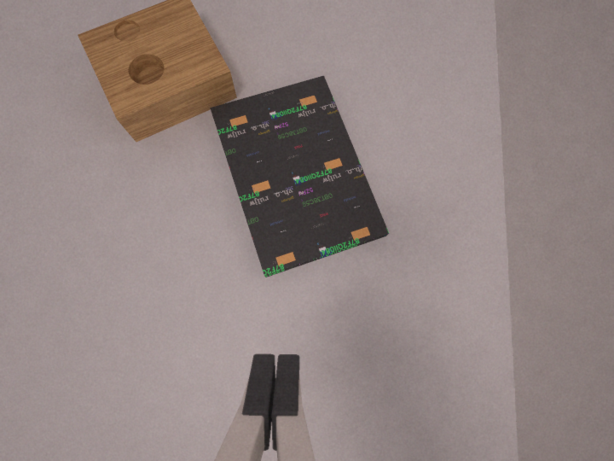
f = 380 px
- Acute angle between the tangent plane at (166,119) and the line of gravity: 0 degrees
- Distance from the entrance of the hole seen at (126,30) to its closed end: 0.5cm
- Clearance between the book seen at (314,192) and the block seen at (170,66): 0.8cm
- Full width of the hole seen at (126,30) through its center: 2.8cm
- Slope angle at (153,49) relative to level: 0 degrees
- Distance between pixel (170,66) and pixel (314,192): 20.8cm
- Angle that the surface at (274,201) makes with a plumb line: 90 degrees
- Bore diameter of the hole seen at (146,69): 3.8cm
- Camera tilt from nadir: 15 degrees
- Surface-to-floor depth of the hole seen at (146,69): 2.1cm
